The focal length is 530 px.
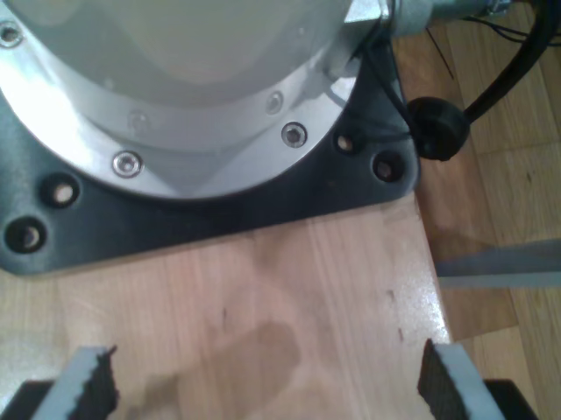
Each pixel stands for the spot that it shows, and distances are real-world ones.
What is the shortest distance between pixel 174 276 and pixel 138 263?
13 millimetres

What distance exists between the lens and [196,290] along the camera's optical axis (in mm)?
183

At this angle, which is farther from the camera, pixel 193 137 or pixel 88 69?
pixel 193 137

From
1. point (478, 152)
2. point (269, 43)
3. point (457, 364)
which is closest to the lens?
point (269, 43)

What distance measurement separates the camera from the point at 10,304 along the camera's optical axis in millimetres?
172

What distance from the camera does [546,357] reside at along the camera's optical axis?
1.024 m

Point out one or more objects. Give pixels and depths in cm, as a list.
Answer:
- robot base plate (220, 201): 16.5 cm

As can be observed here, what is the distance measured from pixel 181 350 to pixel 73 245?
50 mm

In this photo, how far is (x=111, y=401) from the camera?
126 millimetres

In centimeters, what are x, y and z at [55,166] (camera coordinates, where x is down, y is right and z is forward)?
(-1.4, -6.7, 16.0)

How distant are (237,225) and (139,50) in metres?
0.091

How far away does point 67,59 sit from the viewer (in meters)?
0.087

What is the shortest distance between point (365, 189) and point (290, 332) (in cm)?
5.8

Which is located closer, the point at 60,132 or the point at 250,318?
the point at 60,132

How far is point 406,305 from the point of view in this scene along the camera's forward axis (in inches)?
7.67

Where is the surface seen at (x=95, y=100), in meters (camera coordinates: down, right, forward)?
(-0.022, -0.035, 0.103)

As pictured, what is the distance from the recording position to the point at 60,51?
8.4 centimetres

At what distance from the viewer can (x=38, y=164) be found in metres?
0.160
